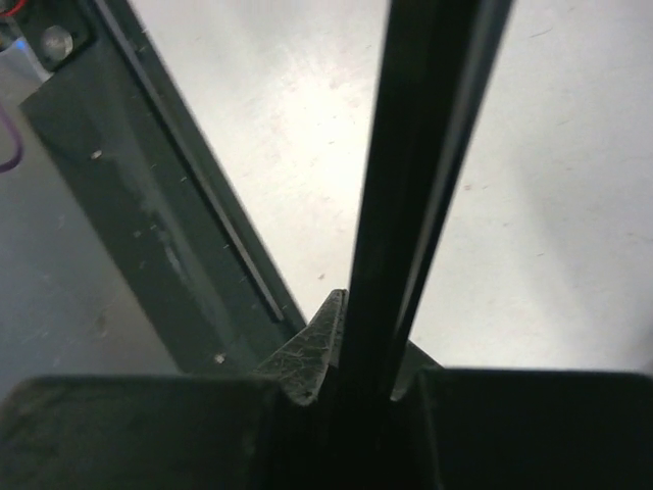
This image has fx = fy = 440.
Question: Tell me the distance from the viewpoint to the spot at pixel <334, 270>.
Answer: approximately 42 cm

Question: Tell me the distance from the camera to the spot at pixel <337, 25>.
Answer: approximately 36 cm

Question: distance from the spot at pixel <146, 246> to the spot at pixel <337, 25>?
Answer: approximately 29 cm

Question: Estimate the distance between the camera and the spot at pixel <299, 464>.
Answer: approximately 5 cm

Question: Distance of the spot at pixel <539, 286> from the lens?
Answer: approximately 36 cm

